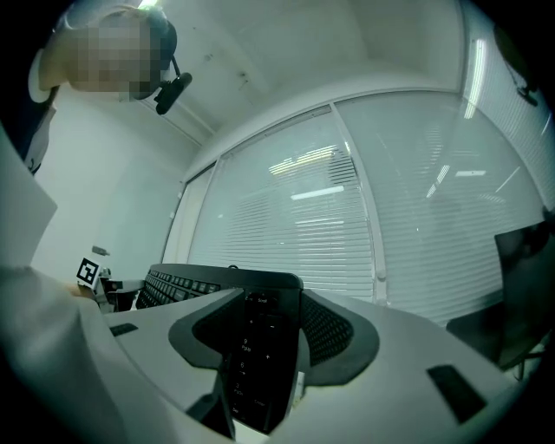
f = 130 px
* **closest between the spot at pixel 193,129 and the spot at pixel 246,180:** spot at pixel 246,180
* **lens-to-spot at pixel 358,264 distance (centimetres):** 39.6
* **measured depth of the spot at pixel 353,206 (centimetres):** 47.3
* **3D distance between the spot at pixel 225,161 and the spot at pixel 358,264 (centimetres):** 144.0
